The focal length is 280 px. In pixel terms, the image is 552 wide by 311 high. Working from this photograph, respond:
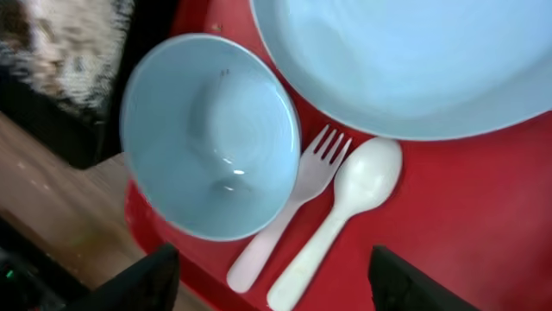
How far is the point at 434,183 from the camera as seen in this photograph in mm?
168

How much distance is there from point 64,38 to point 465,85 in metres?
0.299

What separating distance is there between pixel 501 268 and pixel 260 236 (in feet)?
0.510

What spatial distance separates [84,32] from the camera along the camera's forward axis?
0.749 feet

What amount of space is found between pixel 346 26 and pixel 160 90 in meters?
0.122

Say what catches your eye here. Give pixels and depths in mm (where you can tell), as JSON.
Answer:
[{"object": "fork", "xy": [289, 207]}, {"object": "bowl", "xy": [207, 134], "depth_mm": 213}]

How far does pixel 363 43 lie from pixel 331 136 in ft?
0.190

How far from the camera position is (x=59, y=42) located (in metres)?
0.237

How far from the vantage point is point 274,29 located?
0.170 m

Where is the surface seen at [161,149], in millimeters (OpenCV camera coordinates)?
(-82, -4, 204)

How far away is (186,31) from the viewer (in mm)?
199

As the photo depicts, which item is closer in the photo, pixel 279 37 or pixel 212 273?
pixel 279 37

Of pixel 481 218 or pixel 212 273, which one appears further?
pixel 212 273

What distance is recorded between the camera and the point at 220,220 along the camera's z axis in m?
0.190

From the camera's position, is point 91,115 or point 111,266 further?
point 111,266

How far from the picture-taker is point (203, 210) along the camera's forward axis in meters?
0.200

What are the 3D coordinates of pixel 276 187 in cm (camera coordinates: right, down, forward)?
(0.2, 2.2, 19.2)

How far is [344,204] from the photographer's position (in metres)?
0.185
